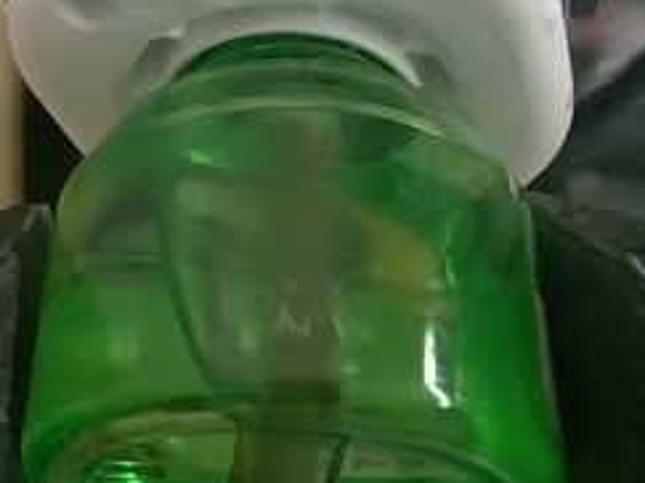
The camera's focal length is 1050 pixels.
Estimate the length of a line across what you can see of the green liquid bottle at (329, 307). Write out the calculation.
Physical size ~ 3.8 cm
Edges: (45, 281), (545, 327)
Size in pixels = sqrt((545 - 45)**2 + (327 - 281)**2) = 502 px
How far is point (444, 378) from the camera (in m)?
0.070
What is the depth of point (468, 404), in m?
0.070
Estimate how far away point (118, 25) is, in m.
0.093
